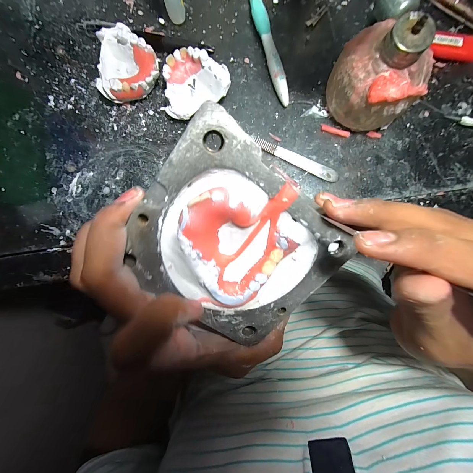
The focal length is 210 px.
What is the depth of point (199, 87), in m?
0.20
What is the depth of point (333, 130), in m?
0.22
